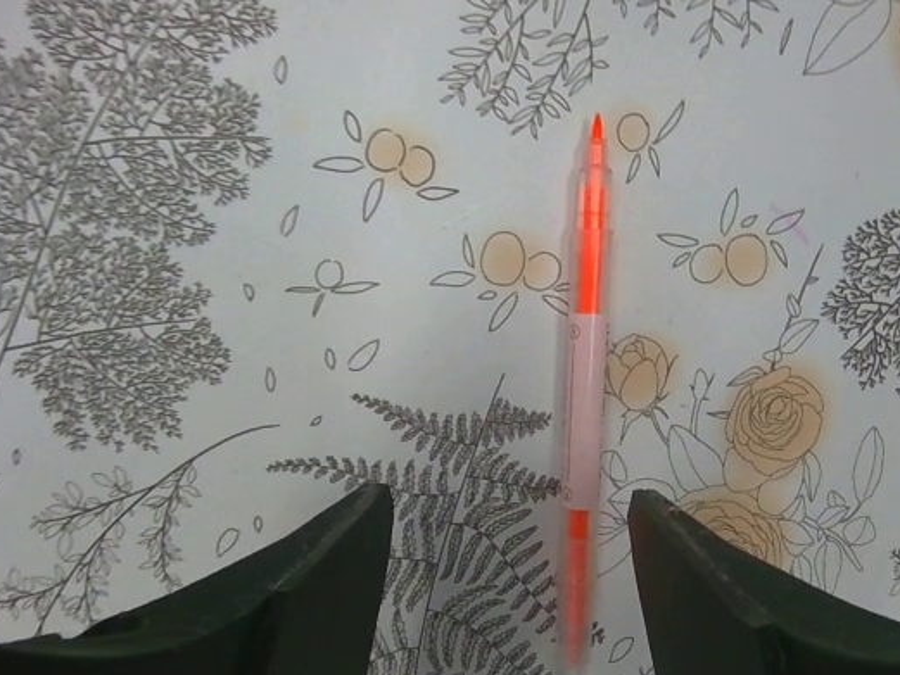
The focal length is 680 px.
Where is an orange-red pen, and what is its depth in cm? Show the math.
Pixel: (588, 323)
Edge pixels: (577, 667), (594, 118)
Apparent size = sqrt((594 - 577)^2 + (667 - 118)^2) = 549 px
Real size: about 13.6 cm
Distance from the camera = focal length * real size / apparent size = 680 * 13.6 / 549 = 16.8 cm
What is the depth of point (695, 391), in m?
0.175
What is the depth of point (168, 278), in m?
0.159
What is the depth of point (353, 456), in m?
0.171
